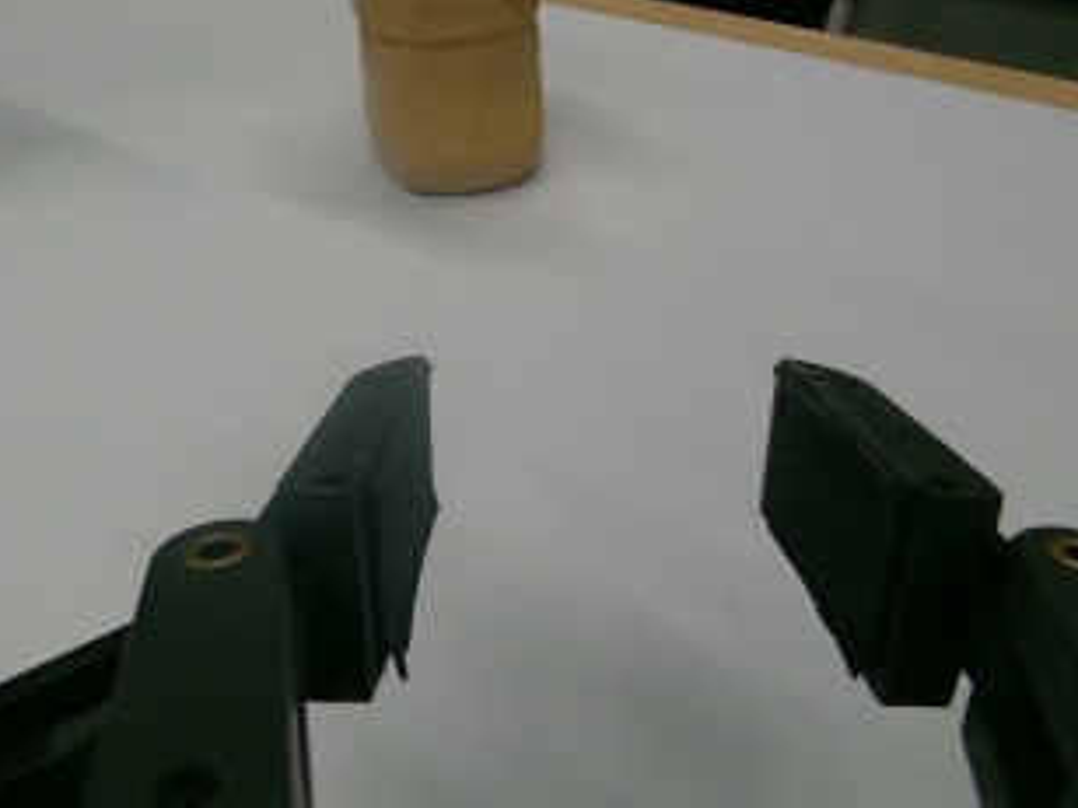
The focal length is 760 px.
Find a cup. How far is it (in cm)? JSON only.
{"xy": [449, 82], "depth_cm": 27.0}
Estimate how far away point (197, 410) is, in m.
0.223
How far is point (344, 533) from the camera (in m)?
0.072
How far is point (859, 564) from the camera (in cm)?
8.3
